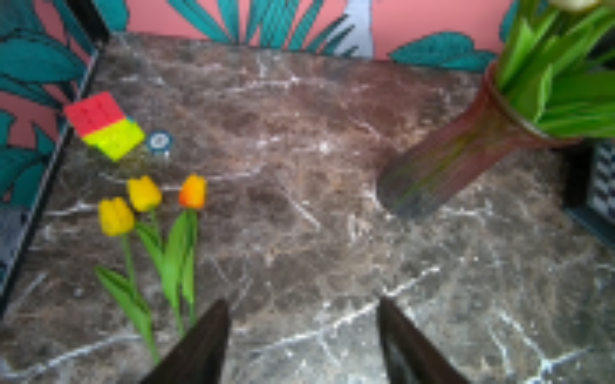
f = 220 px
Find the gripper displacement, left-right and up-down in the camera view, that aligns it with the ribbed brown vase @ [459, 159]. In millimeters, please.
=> Right 183 mm, up 0 mm.
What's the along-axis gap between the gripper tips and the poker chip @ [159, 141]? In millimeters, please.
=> Approx. 274 mm.
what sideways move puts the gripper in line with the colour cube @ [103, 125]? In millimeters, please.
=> Left 260 mm.
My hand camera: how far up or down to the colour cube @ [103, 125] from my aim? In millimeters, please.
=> Up 28 mm.
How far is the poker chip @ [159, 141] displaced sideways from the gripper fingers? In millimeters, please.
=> Left 226 mm.
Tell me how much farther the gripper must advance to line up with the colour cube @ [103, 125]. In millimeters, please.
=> Approx. 224 mm.
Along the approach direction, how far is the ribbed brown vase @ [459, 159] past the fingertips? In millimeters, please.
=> Approx. 174 mm.
